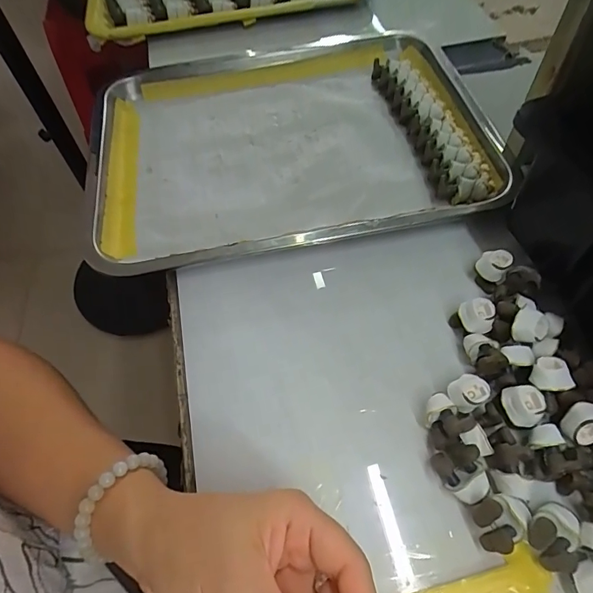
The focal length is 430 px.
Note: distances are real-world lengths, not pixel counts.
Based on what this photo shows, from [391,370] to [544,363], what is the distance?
9.0cm

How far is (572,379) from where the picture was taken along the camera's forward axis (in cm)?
24.4

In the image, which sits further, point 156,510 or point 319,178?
point 319,178

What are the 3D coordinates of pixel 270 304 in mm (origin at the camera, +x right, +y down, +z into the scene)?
(-19, 6, 310)

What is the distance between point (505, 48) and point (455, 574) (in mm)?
512

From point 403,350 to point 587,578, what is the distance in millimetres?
147

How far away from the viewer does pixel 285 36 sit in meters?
0.553

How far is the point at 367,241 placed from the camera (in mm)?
319

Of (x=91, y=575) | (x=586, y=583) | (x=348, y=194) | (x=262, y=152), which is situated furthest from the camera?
(x=262, y=152)

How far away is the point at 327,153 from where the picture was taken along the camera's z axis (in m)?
0.383

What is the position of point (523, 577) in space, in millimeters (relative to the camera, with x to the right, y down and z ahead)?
(116, 143, 217)

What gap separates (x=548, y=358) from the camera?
0.254 m

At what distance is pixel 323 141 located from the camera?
1.282 feet

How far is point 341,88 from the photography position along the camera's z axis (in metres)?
0.446

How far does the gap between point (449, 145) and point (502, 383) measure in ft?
0.671

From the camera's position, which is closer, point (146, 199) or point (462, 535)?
point (462, 535)

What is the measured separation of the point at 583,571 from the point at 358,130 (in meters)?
0.362

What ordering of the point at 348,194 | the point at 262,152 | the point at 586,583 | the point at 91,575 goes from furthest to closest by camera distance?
the point at 262,152 → the point at 348,194 → the point at 91,575 → the point at 586,583

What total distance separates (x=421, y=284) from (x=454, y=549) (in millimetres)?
167

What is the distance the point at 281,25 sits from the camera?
54.6 cm

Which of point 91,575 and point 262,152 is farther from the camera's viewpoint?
point 262,152

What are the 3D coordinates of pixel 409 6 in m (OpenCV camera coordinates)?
(0.153, -0.392, 0.575)

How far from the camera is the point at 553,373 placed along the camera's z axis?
0.245 metres
